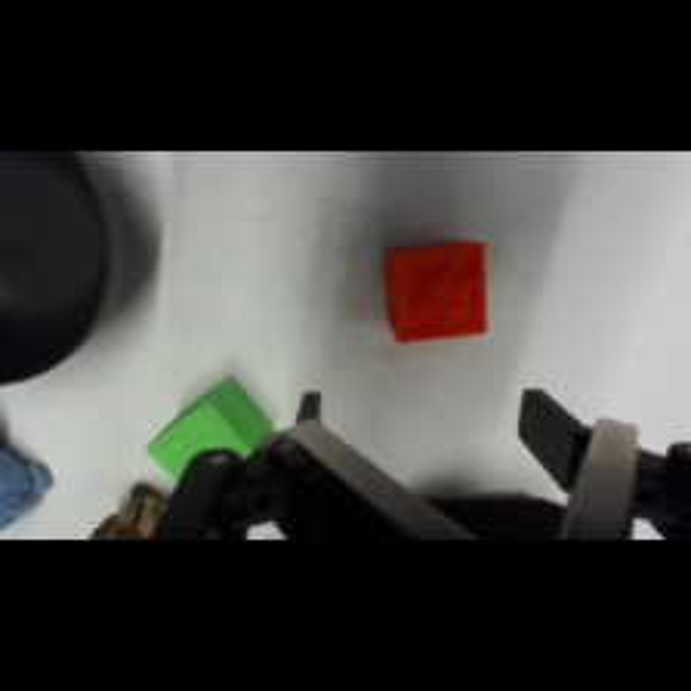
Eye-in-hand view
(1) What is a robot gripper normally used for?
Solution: Grasping and moving objects
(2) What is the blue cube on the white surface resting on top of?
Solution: There is no blue cube; the cubes are red and green.
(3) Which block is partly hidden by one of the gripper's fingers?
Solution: The green block is partly hidden by the gripper's left finger.
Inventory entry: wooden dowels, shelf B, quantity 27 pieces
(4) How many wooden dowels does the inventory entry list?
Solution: 27 pieces
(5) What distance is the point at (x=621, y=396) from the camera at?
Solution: roughly 28.9 centimetres
